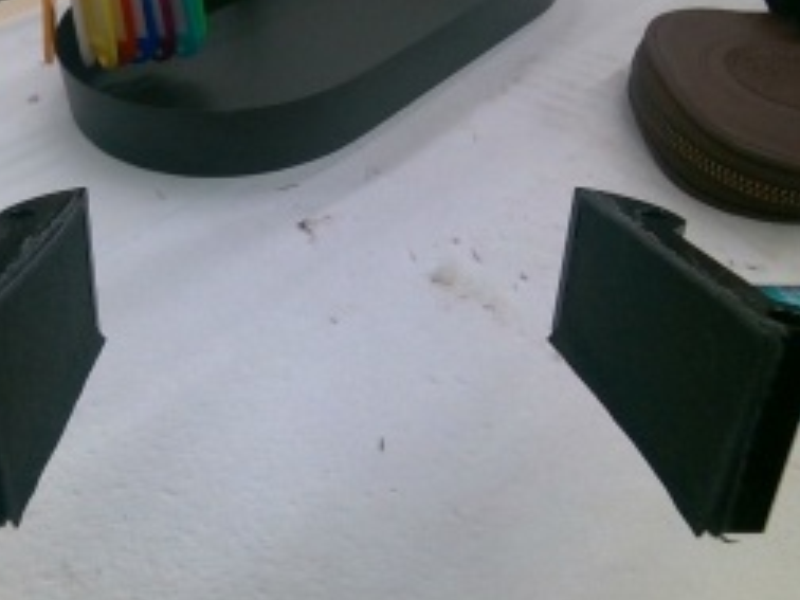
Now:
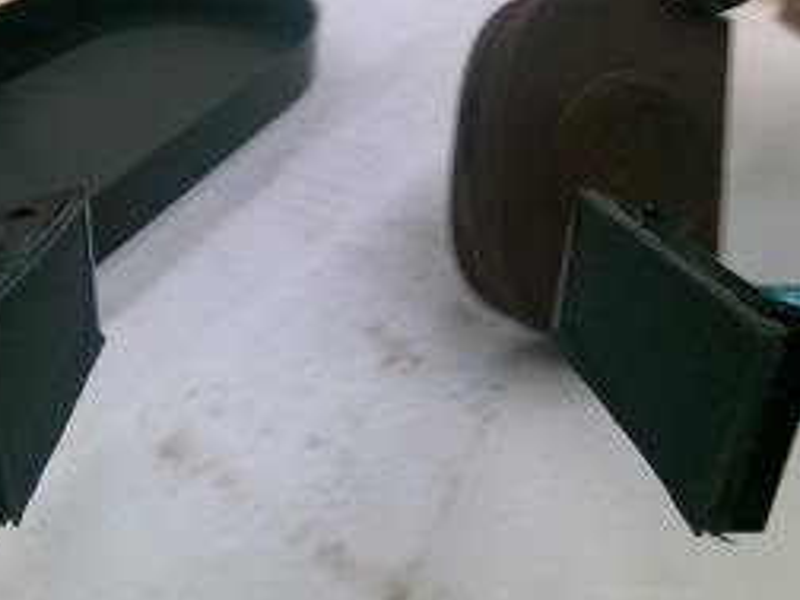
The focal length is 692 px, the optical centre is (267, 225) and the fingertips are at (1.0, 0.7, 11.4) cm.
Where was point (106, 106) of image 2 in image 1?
[357, 10]
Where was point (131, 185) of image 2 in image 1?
[381, 77]
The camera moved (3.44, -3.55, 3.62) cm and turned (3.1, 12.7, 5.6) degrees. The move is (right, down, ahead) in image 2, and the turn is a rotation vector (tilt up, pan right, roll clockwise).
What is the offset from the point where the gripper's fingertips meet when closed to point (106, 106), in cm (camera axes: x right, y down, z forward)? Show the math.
Match in image 1: (357, 10)
Lens distortion: small
Corrected for the turn = (357, 10) rotated by (-3.1, -12.7, -5.6) degrees = (184, 51)
Parallax in x = 184 - 106 = 78 px
Pixels from centre = 184 - 267 = -83 px
Depth = (focal length * move right - pixels from centre * move ahead) / parallax = (692 * 3.44 - (-83) * 3.62) / 78 = (2380.48 - (-300.46)) / 78 = 2680.94 / 78 = 34.4 cm
Right of the camera = (x - centre x) * depth / focal length = (106 - 267) * 34.4 / 692 = -8.0 cm
Down from the camera = (y - centre y) * depth / focal length = (106 - 225) * 34.4 / 692 = -5.9 cm
From the fingertips = (right, down, depth) - fingertips = (-8.0, -5.9, 34.4) - (1.0, 0.7, 11.4) = (-9.0, -6.6, 23.0) cm
Between the fingers? no
